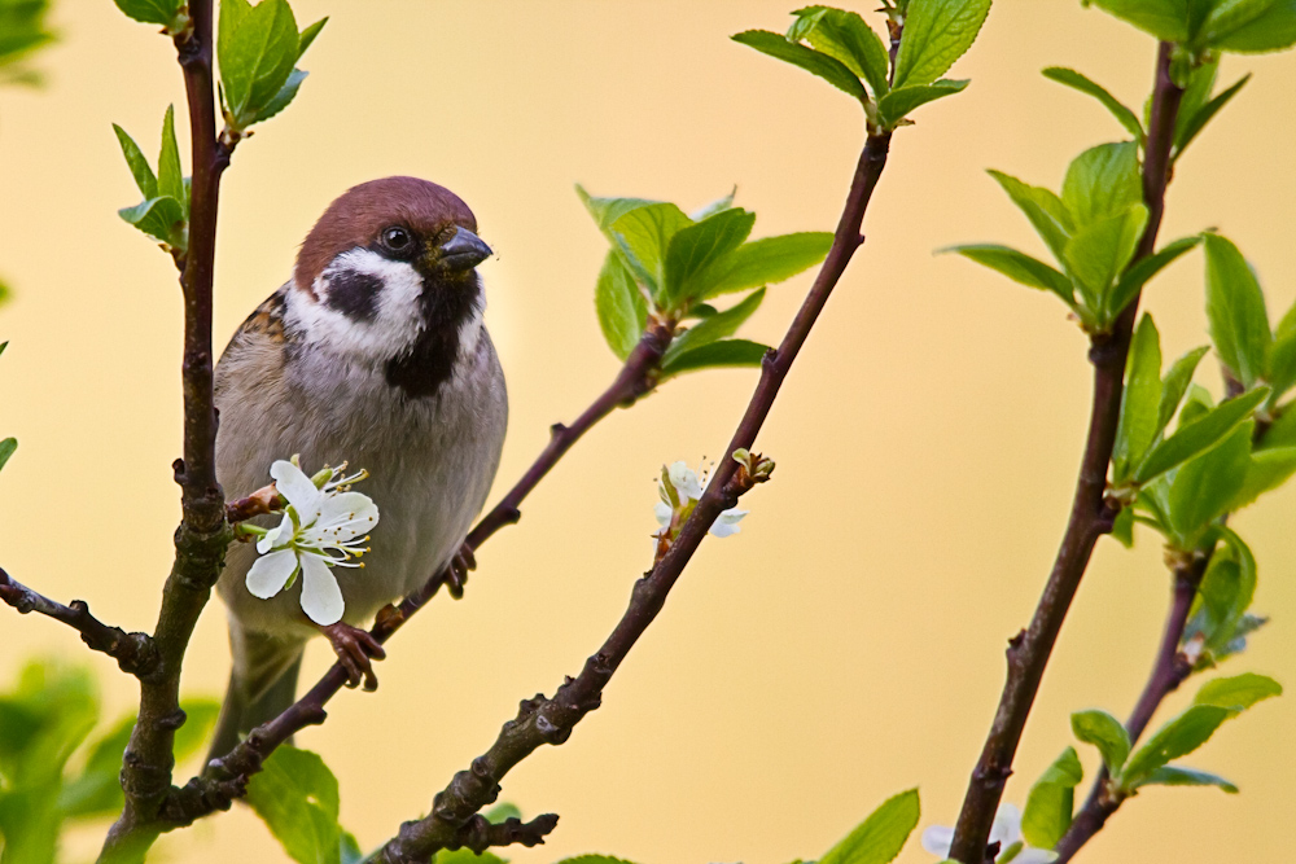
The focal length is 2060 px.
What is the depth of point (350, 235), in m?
0.457
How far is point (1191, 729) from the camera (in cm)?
30.8
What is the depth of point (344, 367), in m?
0.455
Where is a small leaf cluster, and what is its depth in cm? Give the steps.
Position in the image: (1141, 761)
Opposite edges: (1021, 820), (1275, 683)
Apparent size = √((1275 − 1021)² + (820 − 683)²) = 289 px
Physical size ≈ 4.4 cm
Distance from the camera = focal length × physical size ÷ apparent size = 2060 × 4.4 ÷ 289 = 31.4 cm
